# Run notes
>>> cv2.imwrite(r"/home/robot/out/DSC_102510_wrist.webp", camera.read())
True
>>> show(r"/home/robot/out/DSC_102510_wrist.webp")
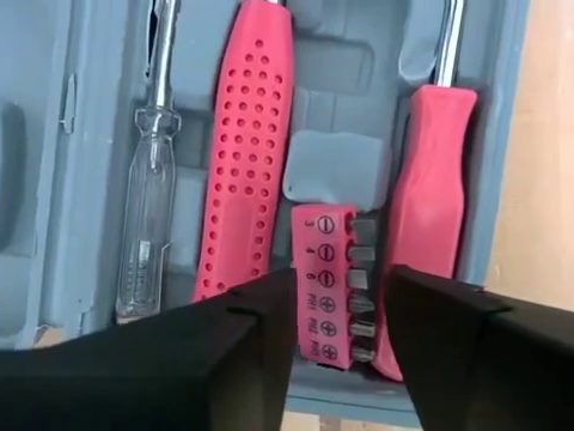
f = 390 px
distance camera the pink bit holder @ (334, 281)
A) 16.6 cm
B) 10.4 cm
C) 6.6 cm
B) 10.4 cm
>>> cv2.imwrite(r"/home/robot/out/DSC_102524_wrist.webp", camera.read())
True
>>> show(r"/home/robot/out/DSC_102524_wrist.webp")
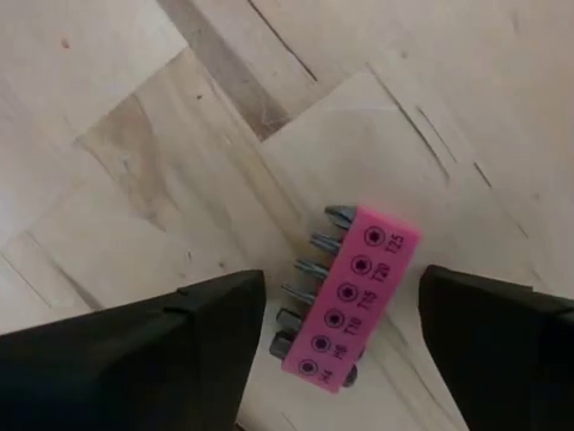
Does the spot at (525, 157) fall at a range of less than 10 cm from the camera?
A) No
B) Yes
B) Yes
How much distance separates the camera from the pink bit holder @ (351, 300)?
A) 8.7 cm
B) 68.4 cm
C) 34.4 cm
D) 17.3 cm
A) 8.7 cm
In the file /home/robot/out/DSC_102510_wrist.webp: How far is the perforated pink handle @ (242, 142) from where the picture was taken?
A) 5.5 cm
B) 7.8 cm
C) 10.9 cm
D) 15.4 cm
C) 10.9 cm
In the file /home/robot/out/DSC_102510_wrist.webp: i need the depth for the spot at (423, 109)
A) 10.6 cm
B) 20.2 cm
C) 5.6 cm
A) 10.6 cm
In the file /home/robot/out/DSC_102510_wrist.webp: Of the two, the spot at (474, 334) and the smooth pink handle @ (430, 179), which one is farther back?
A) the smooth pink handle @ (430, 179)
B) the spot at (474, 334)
A) the smooth pink handle @ (430, 179)
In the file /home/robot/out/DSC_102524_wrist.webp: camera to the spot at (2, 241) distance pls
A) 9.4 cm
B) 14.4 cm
A) 9.4 cm
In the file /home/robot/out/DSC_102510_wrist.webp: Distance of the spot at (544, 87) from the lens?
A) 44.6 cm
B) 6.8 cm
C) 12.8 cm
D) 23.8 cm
C) 12.8 cm
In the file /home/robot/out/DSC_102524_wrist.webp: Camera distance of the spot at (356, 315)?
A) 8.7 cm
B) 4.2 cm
A) 8.7 cm
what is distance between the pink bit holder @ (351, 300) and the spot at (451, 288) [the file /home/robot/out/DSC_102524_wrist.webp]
2.2 cm
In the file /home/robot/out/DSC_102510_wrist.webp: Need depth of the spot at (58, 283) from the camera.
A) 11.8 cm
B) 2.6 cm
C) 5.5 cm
A) 11.8 cm
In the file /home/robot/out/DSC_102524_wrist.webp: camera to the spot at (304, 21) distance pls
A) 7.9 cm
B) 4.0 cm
A) 7.9 cm
